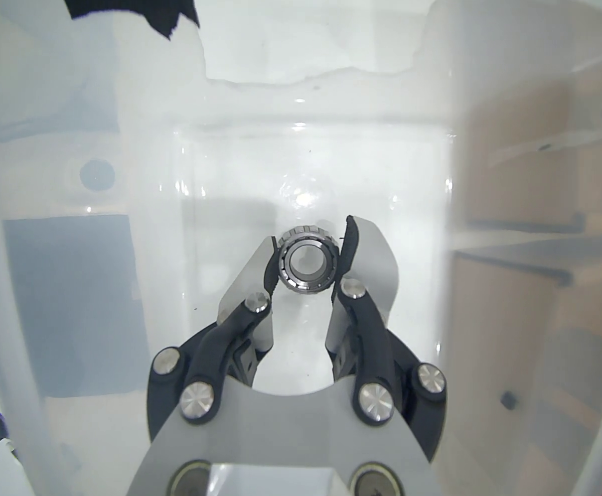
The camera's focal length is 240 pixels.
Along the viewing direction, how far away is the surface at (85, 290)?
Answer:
The surface at (85, 290) lies at roughly 14 centimetres from the camera.
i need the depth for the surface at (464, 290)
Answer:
In camera coordinates, the surface at (464, 290) has a depth of 15 centimetres.
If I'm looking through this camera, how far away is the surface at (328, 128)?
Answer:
The depth of the surface at (328, 128) is 14 centimetres.
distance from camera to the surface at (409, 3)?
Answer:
The estimated depth of the surface at (409, 3) from the camera is 13 centimetres.
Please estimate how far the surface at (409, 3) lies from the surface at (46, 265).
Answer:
The 3D distance between the surface at (409, 3) and the surface at (46, 265) comes to 28 centimetres.
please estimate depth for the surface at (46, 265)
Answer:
In this image, the depth of the surface at (46, 265) is roughly 14 centimetres.
